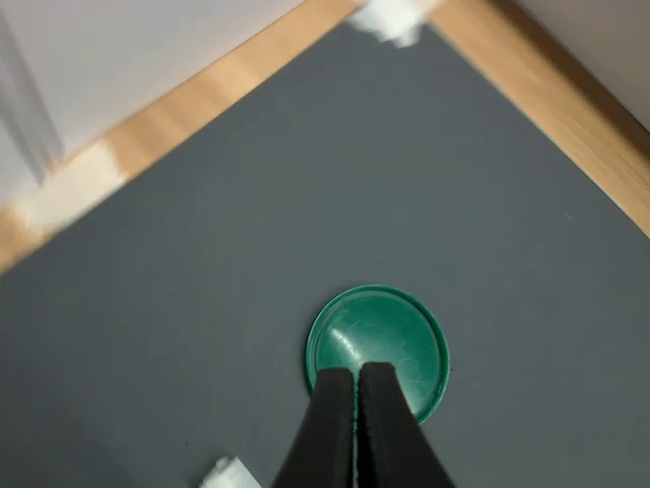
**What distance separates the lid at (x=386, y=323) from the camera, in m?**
0.367 metres

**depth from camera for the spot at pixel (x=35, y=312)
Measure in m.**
0.330 metres

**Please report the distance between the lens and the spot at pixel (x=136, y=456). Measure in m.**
0.320 metres

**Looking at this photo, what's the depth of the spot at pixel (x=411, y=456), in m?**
0.134 metres

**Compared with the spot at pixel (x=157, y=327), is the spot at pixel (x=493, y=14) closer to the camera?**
no

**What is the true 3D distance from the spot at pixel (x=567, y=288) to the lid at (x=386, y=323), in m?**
0.128 metres

